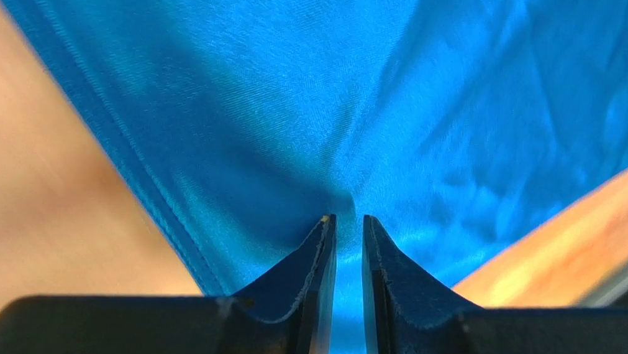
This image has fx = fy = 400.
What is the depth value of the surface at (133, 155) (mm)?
Its depth is about 113 mm.
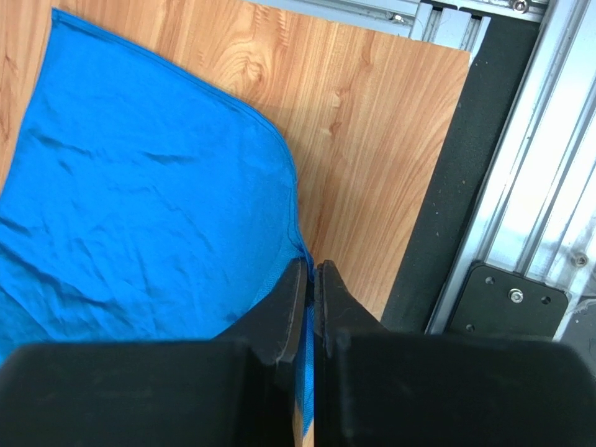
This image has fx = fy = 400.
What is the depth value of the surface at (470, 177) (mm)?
Its depth is about 301 mm.
